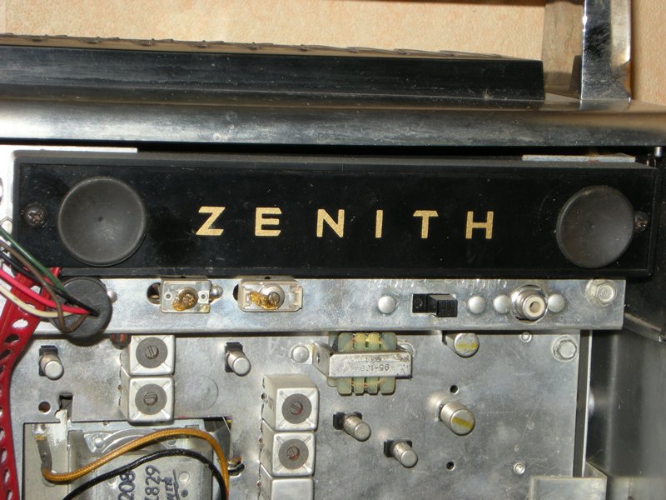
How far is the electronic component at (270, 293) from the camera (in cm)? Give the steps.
Endpoints: (237, 295), (303, 295)
Physical size: about 2.1 cm
Size in pixels = 303 - 237 = 66 px
Focal length: about 1950 px
Distance = focal length * physical size / size in pixels = 1950 * 2.1 / 66 = 62.0 cm
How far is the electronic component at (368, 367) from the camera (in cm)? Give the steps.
Endpoints: (313, 363), (412, 363)
Physical size: about 3.1 cm
Size in pixels = 412 - 313 = 99 px
Distance = focal length * physical size / size in pixels = 1950 * 3.1 / 99 = 61.1 cm
